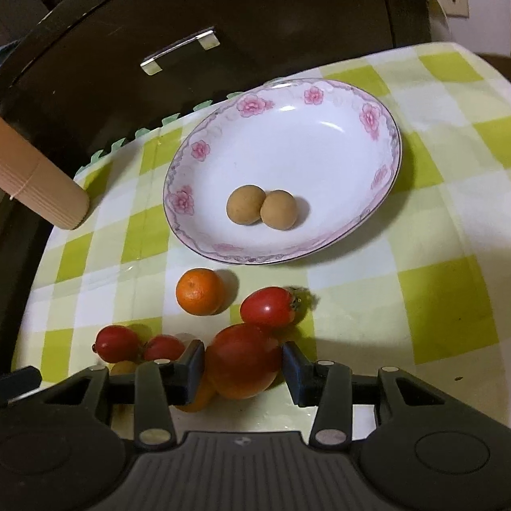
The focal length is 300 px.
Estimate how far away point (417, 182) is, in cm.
17.7
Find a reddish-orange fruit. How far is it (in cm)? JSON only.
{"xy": [242, 361], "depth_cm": 12.9}
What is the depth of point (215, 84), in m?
0.296
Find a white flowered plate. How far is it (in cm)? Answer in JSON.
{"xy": [180, 189], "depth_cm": 23.3}
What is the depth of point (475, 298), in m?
0.136
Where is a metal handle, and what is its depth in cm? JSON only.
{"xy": [209, 40], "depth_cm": 22.9}
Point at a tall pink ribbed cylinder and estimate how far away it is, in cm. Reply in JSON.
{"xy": [23, 169], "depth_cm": 23.4}
